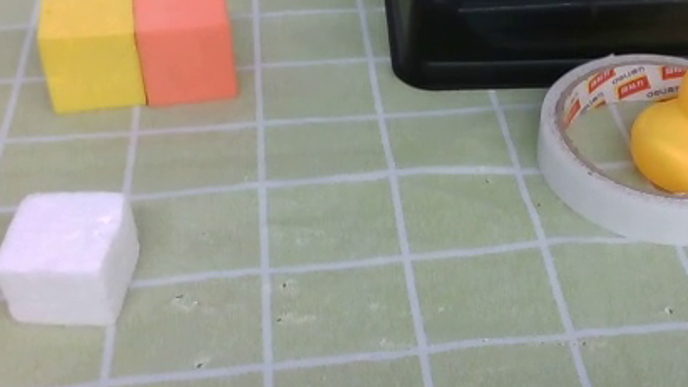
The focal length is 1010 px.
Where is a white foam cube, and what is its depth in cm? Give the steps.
Pixel: (67, 257)
Opposite edges: (66, 193), (66, 324)
Apparent size = 324 - 193 = 131 px
Actual size ~ 4.4 cm
Distance = focal length * actual size / apparent size = 1010 * 4.4 / 131 = 33.9 cm
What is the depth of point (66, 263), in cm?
32.1
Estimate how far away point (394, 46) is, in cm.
45.5
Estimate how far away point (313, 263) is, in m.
0.359
